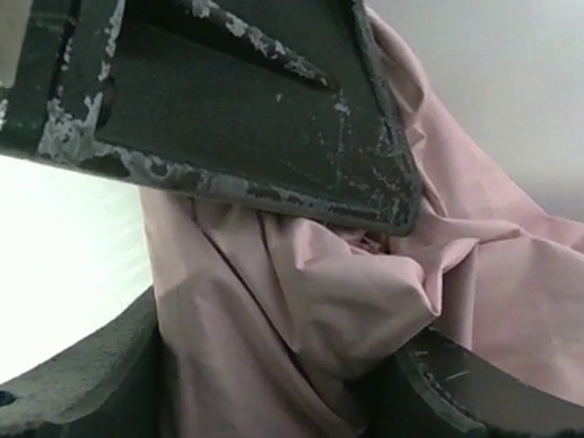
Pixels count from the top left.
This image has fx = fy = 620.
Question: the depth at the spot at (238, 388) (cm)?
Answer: 10.6

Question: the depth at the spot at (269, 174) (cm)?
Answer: 10.1

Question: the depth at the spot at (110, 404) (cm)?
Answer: 7.8

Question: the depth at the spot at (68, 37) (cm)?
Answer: 7.2

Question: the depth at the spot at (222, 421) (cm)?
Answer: 10.6

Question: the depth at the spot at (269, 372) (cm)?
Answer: 10.7

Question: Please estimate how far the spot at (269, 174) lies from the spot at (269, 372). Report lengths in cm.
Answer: 3.5

